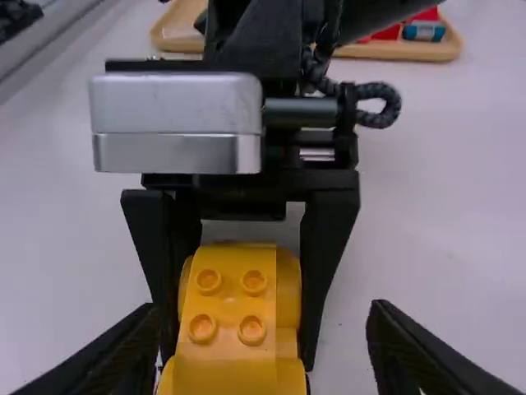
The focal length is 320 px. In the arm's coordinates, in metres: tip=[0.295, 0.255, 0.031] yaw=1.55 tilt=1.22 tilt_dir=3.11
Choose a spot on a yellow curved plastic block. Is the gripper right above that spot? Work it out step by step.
Yellow curved plastic block: at (240, 290)
Going straight down, the gripper lands at: (265, 335)
Offset right in the image ≈ -0.009 m
Offset up in the image ≈ 0.016 m
Image right, in the arm's axes = (cos(yaw), sin(yaw)) = (cos(1.55), sin(1.55)) = (0.021, 1.000)
Image up, in the arm's axes = (-sin(yaw), cos(yaw)) = (-1.000, 0.021)
Move = offset right × image right + offset up × image up = -0.009 × (0.021, 1.000) + 0.016 × (-1.000, 0.021) = (-0.016, -0.009) m
New position = tip + move = (0.295, 0.255) + (-0.016, -0.009) = (0.279, 0.246) m
Length of the move = √((-0.016)² + (-0.009)²) = 0.018 m
Lined up (within 0.02 m)? 0.018 < 0.02, so yes
